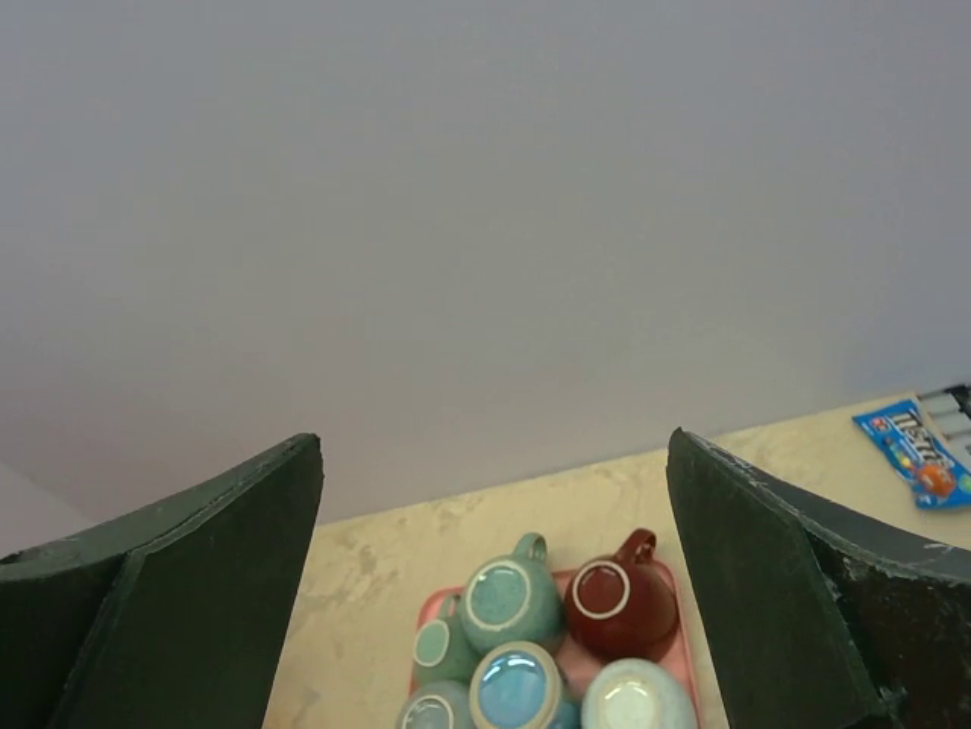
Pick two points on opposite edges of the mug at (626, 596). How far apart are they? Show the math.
Physical span ≈ 10.4 cm
Edges: (566, 615), (666, 585)
Apparent span = sqrt((666 - 566)^2 + (615 - 585)^2) = 104 px
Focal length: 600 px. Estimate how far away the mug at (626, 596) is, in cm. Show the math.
Distance from the camera = focal length * physical span / apparent span = 600 * 10.4 / 104 = 60.0 cm
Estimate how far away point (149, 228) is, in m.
0.569
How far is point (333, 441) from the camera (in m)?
0.770
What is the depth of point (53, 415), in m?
0.757
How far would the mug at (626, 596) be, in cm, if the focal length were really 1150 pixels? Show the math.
Distance from the camera = focal length * physical span / apparent span = 1150 * 10.4 / 104 = 115.0 cm
